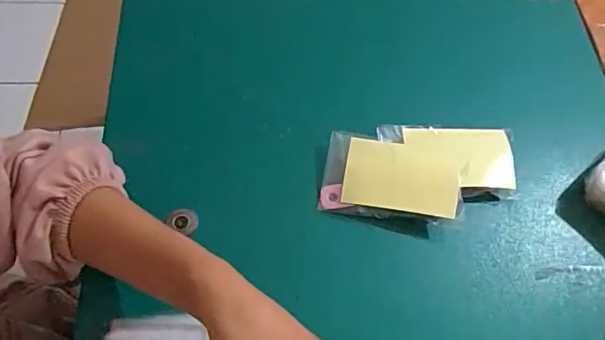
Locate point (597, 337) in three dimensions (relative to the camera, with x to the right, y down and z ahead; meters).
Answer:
(0.228, 0.130, 0.396)

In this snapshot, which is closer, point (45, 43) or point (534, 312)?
point (534, 312)

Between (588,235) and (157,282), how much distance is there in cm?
35.1

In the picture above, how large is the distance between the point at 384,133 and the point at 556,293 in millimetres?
190

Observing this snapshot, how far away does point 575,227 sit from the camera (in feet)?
1.424

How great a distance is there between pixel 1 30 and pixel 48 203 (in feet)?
4.928

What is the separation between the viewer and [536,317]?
0.400 m

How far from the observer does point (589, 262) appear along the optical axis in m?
0.423

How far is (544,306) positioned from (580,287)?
36mm

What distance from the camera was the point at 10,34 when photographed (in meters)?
1.561

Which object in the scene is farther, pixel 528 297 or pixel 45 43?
pixel 45 43

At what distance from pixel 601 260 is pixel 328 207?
0.229 meters

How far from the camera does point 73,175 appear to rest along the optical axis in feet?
1.098

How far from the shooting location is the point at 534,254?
0.421 m

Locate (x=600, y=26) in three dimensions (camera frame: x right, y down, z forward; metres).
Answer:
(0.321, -0.155, 0.557)

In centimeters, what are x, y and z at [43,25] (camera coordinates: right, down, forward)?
(-78.5, -43.8, 156.6)

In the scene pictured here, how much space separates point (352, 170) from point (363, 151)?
0.020 meters

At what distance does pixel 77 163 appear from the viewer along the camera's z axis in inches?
13.30

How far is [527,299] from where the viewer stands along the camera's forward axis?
406mm

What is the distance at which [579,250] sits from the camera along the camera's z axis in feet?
1.398
